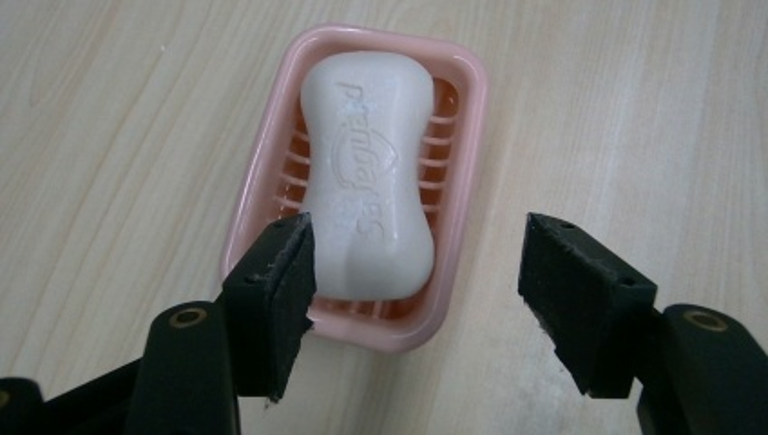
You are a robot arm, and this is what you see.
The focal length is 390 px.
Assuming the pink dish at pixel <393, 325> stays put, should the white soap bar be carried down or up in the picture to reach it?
Down.

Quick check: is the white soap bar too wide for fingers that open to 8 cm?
Nope.

